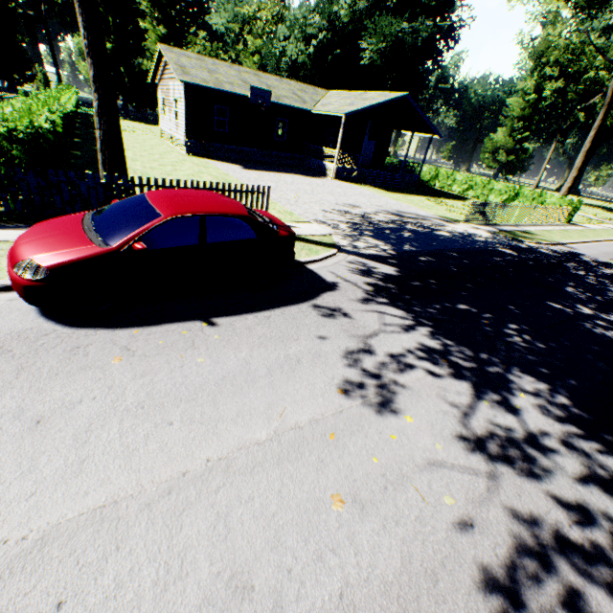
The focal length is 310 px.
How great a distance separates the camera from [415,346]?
18.8 feet

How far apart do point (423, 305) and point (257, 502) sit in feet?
18.9

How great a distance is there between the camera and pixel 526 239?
15.9 metres

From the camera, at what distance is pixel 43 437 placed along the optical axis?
124 inches

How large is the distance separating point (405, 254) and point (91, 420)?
968 centimetres

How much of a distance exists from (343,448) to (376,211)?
14.9 meters

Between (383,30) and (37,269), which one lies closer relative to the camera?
(37,269)

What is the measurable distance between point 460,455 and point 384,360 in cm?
178

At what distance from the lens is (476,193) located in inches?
1155

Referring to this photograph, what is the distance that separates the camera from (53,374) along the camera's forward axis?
12.6 ft

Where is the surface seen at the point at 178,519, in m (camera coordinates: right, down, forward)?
(-1.13, 1.89, 2.71)

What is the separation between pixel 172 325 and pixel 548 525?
18.0ft

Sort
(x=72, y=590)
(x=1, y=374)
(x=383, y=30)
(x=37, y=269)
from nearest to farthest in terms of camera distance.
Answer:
1. (x=72, y=590)
2. (x=1, y=374)
3. (x=37, y=269)
4. (x=383, y=30)

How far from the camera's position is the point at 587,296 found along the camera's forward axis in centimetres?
991

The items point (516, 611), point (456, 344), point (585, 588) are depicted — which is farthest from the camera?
point (456, 344)

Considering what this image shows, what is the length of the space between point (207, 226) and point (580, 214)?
1767 inches

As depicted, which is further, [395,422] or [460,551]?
[395,422]

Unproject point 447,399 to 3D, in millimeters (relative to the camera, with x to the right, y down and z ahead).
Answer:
(2132, 1409, 4625)

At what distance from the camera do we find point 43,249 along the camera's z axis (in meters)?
4.59

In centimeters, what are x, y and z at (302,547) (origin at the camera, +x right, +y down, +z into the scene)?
(-4, 211, 269)

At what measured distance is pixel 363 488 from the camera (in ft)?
10.6

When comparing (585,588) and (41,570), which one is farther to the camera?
(585,588)

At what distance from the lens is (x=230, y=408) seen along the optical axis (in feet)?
12.6
